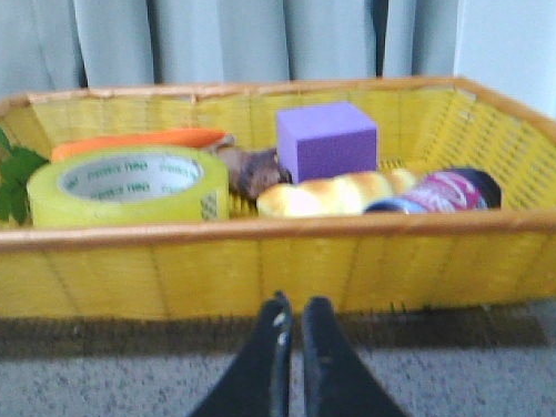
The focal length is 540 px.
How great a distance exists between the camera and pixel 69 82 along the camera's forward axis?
2.061 ft

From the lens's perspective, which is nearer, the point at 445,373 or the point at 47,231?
the point at 47,231

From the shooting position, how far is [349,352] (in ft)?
0.294

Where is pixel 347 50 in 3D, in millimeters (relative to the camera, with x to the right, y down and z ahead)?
(81, -183, 622)

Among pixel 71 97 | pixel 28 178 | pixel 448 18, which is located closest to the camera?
pixel 28 178

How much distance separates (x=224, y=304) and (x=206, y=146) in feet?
0.668

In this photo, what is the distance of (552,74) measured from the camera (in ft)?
1.961

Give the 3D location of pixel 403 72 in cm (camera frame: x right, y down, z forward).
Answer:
(14.4, -15.6, 61.8)

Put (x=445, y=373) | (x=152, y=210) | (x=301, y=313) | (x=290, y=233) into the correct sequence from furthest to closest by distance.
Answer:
1. (x=152, y=210)
2. (x=445, y=373)
3. (x=290, y=233)
4. (x=301, y=313)

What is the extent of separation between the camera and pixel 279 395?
79 mm

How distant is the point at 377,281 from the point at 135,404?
4.63 inches

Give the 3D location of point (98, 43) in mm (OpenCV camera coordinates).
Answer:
(-200, -184, 608)

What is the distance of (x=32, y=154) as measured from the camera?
388 millimetres

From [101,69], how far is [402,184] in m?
0.423

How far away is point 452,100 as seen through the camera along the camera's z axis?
1.495ft

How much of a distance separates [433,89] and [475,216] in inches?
10.78

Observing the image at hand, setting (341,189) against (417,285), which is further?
(341,189)

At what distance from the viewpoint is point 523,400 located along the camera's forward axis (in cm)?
23.1

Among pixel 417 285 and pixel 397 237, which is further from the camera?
pixel 417 285

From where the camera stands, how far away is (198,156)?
350mm

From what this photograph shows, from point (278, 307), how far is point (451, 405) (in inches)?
6.14

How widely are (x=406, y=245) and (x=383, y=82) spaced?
27.4 cm

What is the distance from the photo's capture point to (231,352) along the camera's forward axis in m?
0.264
